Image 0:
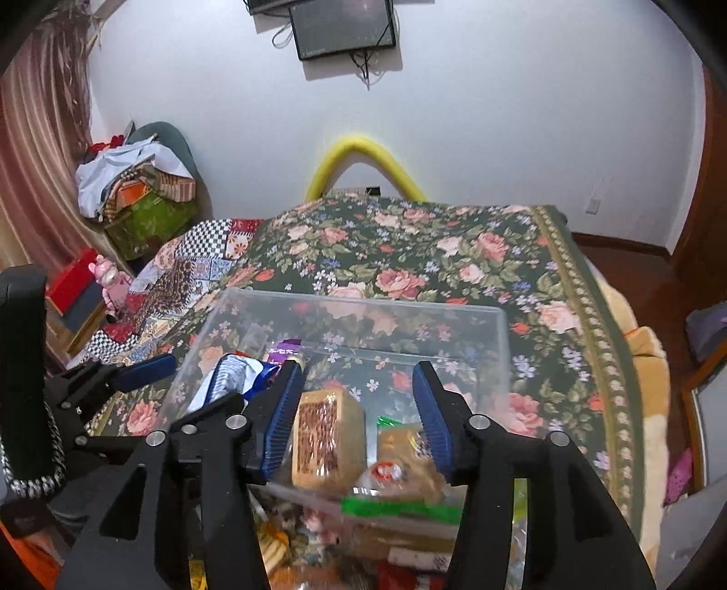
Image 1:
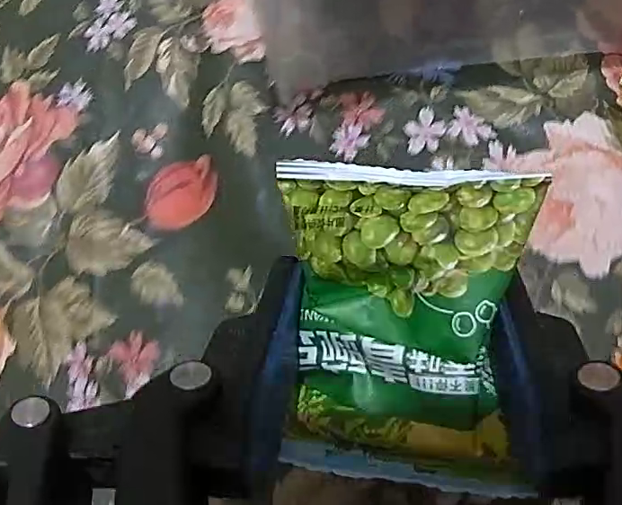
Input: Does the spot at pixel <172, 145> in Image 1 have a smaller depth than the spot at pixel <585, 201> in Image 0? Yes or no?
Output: yes
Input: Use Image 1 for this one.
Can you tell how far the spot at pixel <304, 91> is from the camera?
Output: roughly 7.3 inches
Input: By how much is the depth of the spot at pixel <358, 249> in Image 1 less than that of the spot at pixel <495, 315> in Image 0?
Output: 3.3 inches
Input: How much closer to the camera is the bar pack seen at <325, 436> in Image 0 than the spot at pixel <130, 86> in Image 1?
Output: 1.0 inches
